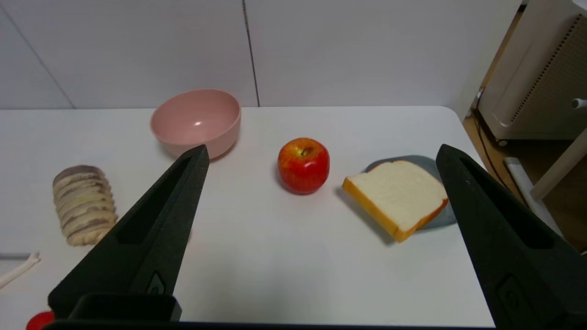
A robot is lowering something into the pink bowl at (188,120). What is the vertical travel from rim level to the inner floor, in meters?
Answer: 0.063 m
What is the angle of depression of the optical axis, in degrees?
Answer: 47 degrees
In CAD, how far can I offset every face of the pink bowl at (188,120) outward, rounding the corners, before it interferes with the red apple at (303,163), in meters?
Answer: 0.099 m
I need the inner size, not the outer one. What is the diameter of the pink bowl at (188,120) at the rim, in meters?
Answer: 0.146 m
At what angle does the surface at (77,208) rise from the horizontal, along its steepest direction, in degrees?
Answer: 13 degrees
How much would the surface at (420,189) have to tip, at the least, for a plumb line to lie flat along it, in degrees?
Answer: 79 degrees
